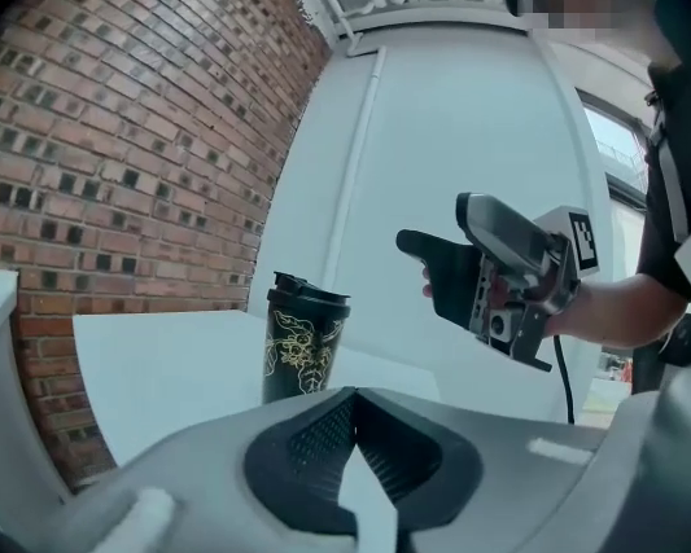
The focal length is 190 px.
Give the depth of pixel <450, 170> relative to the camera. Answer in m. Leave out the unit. 0.596
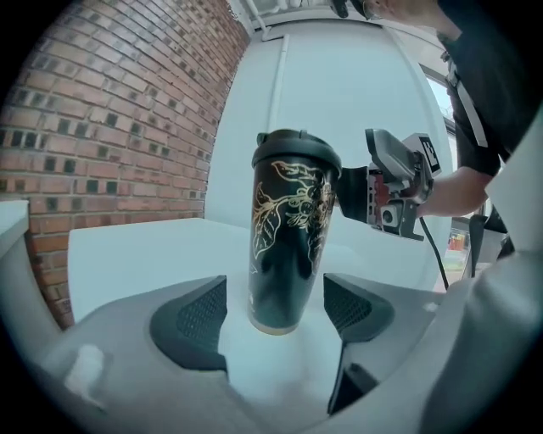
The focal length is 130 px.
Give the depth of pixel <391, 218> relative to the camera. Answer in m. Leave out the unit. 0.135
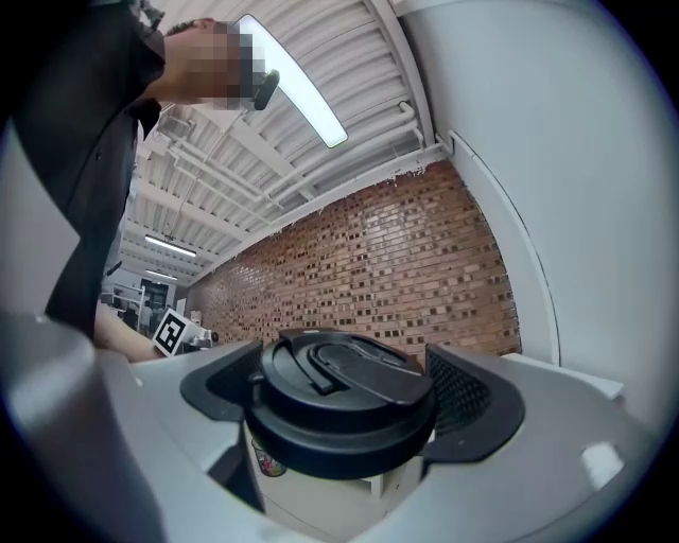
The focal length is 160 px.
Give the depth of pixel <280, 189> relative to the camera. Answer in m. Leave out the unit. 1.898
